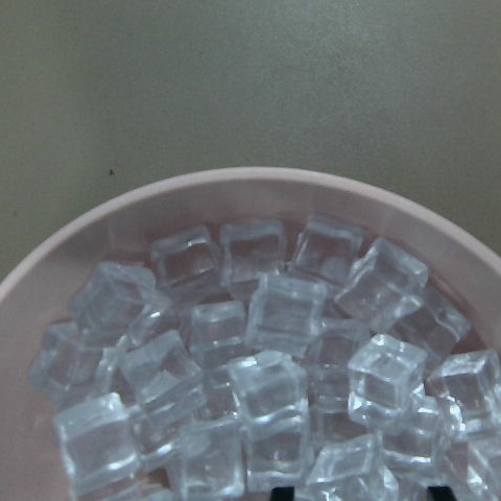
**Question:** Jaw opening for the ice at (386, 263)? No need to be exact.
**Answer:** 3 centimeters.

